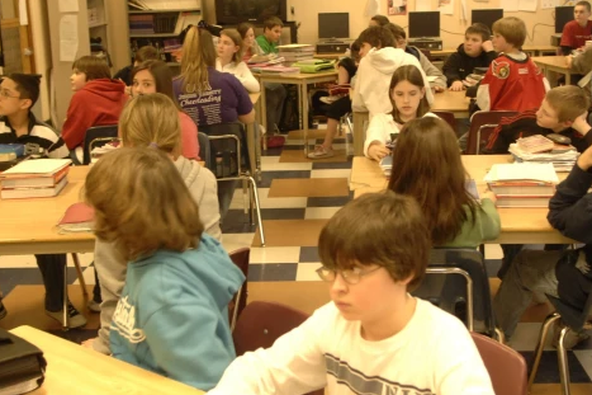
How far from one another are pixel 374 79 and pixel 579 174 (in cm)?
293

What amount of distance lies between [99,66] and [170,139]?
5.74ft

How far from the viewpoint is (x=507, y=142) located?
4.01 meters

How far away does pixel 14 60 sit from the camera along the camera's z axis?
26.8ft

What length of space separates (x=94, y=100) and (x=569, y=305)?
8.68ft

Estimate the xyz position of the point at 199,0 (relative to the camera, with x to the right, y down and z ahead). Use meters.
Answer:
(-1.11, -2.26, 9.68)

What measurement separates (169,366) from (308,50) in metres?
6.26

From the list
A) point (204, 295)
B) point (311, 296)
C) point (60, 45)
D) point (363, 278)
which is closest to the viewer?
point (363, 278)

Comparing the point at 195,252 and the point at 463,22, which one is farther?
the point at 463,22

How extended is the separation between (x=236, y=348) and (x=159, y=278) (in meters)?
0.26

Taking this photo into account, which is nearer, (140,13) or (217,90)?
(217,90)

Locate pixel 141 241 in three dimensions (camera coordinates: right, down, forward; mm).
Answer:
(-340, 97, 1859)

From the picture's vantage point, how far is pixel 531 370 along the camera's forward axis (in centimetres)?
302

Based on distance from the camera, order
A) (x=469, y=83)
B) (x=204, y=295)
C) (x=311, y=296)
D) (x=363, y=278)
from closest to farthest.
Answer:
(x=363, y=278), (x=204, y=295), (x=311, y=296), (x=469, y=83)

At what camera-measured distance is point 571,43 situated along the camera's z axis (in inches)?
342

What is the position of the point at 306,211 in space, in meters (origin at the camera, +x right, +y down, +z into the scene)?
(0.07, 0.09, 5.45)

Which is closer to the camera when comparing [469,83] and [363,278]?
[363,278]

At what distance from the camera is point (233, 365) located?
154cm

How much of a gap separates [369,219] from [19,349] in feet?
2.33

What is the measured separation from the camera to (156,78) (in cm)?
428

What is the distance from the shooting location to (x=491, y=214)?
2.72 meters

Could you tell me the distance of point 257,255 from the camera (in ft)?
15.2

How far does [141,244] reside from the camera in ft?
6.11
